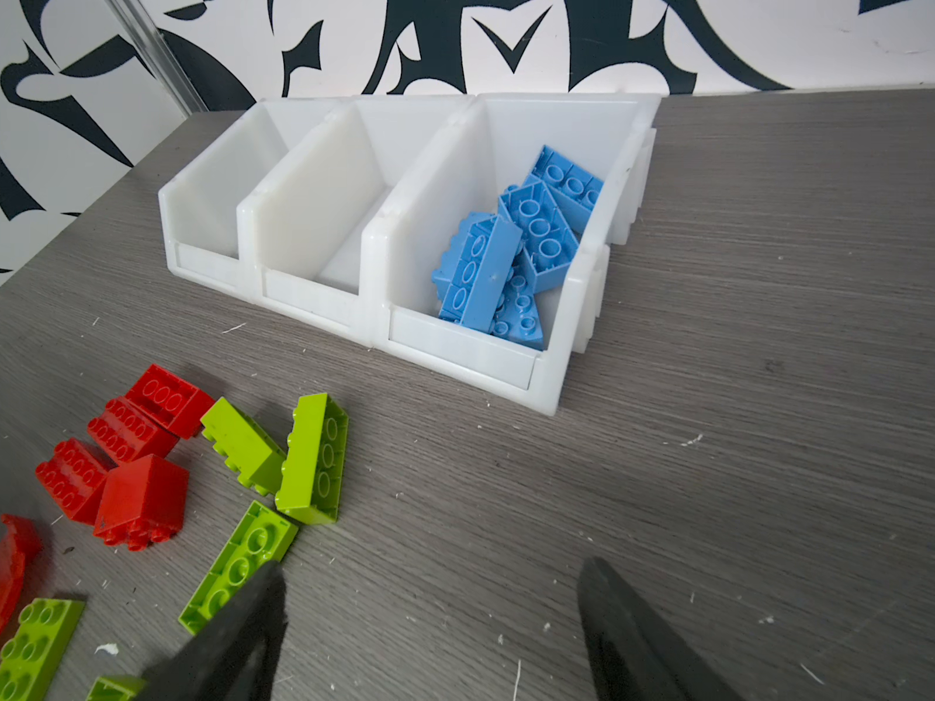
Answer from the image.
I want to touch the green brick near (33, 651). How should I move, in my own frame in inches? Tell me briefly. -> Travel 8.9 in left, 6.1 in down and 2.7 in forward.
Lateral shift needed to align the end effector with the blue lego near (492, 244) in inches? Tell me briefly. -> I'd say 1.4 in right.
Q: lateral offset of the lime brick near (250, 451) from the end effector's fingertips. Answer in inches. Reply in plain English. -> 4.1 in left to line up with the lime brick near (250, 451).
Up or down, going by the wrist camera, to point the end effector at the blue lego near (492, 244)? Tell me briefly. -> In the picture, up.
i need the depth for the blue lego near (492, 244)
Answer in inches. Tell me briefly. -> The depth is 9.0 in.
Estimate how much forward motion is left before the fingertips draw level with the lime brick near (250, 451). Answer in inches. Tell me briefly. -> Estimated 4.8 in.
